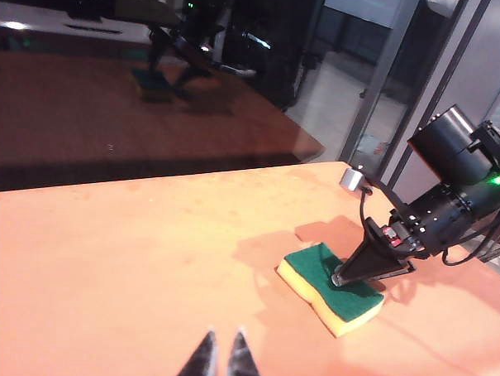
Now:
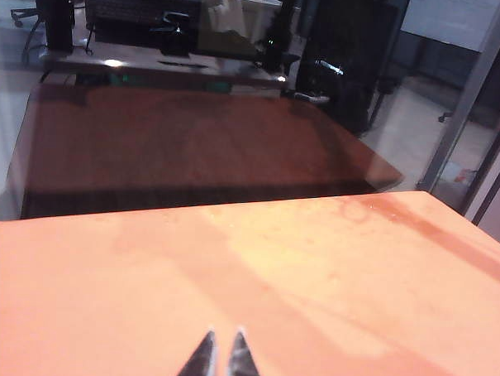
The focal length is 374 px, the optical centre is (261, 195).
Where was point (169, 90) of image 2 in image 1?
[80, 57]
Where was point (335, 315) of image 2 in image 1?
[256, 283]
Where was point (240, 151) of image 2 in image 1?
[161, 124]
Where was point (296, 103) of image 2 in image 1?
[222, 76]
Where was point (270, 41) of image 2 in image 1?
[189, 7]
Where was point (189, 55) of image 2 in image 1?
[101, 19]
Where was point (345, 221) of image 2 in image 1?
[268, 192]
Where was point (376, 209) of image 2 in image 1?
[298, 180]
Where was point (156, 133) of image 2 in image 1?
[65, 104]
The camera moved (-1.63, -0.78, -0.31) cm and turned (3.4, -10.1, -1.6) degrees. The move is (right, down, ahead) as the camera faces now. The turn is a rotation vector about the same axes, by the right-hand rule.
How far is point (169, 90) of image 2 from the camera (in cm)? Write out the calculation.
In image 1: (80, 57)
Lens distortion: small
With the camera's turn undone = (80, 57) rotated by (-3.4, 10.1, 1.6) degrees = (161, 86)
Parallax in x = 161 − 169 = -8 px, too small to triangulate
Estimated depth ≈ 99.6 cm
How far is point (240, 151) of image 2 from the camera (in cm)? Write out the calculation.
In image 1: (161, 124)
Lens distortion: small
With the camera's turn undone = (161, 124) rotated by (-3.4, 10.1, 1.6) degrees = (231, 147)
Parallax in x = 231 − 240 = -9 px, too small to triangulate
Estimated depth ≈ 75.5 cm
